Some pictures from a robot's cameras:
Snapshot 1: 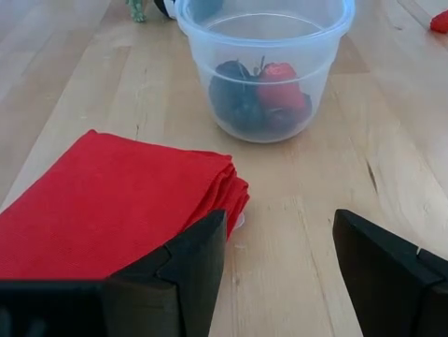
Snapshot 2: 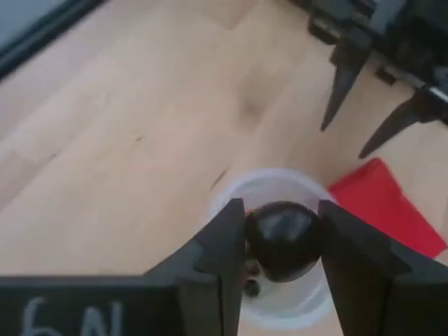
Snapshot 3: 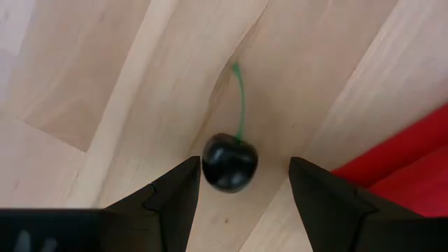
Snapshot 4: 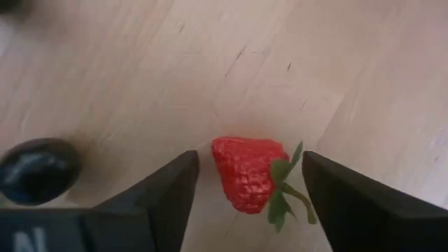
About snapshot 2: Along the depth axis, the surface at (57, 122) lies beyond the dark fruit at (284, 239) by 21.2 centimeters.
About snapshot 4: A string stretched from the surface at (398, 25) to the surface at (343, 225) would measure 10.9 centimeters.
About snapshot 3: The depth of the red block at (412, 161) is 9.0 centimeters.
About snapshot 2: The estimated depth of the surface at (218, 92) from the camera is 35.3 centimeters.
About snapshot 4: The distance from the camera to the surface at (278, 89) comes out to 10.8 centimeters.
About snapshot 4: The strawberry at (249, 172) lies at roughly 8.4 centimeters from the camera.
